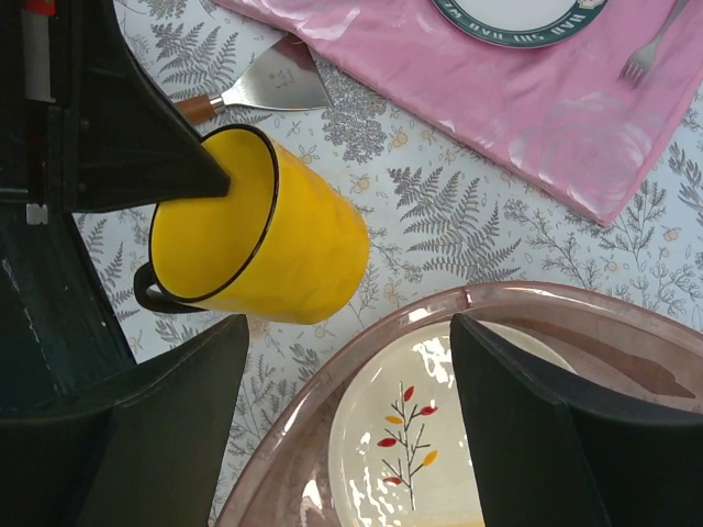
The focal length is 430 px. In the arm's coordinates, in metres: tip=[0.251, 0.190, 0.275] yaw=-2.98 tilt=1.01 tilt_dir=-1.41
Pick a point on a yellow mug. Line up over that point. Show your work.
Yellow mug: at (275, 251)
Going straight down, the gripper lands at: (348, 326)
Gap right in the picture ≈ -0.030 m
Gap up in the picture ≈ 0.029 m
Picture right, in the arm's axes = (cos(yaw), sin(yaw)) = (cos(-2.98), sin(-2.98)) = (-0.987, -0.161)
Picture up, in the arm's axes = (-sin(yaw), cos(yaw)) = (0.161, -0.987)
Move = gap right × picture right + gap up × picture up = -0.030 × (-0.987, -0.161) + 0.029 × (0.161, -0.987) = (0.034, -0.024) m
New position = tip + move = (0.251, 0.190) + (0.034, -0.024) = (0.285, 0.166) m
Distance to move = √(0.034² + (-0.024)²) = 0.042 m
Already lined up (within 0.02 m)? 0.042 ≥ 0.02, so no
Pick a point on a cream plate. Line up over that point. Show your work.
Cream plate: at (401, 472)
Going straight down, the gripper lands at: (348, 326)
Gap right in the picture ≈ 0.040 m
Gap up in the picture ≈ -0.108 m
Picture right, in the arm's axes = (cos(yaw), sin(yaw)) = (cos(-2.98), sin(-2.98)) = (-0.987, -0.161)
Picture up, in the arm's axes = (-sin(yaw), cos(yaw)) = (0.161, -0.987)
Move = gap right × picture right + gap up × picture up = 0.040 × (-0.987, -0.161) + (-0.108) × (0.161, -0.987) = (-0.057, 0.100) m
New position = tip + move = (0.251, 0.190) + (-0.057, 0.100) = (0.194, 0.290) m
Distance to move = √((-0.057)² + 0.100²) = 0.115 m
Already lined up (within 0.02 m)? 0.115 ≥ 0.02, so no
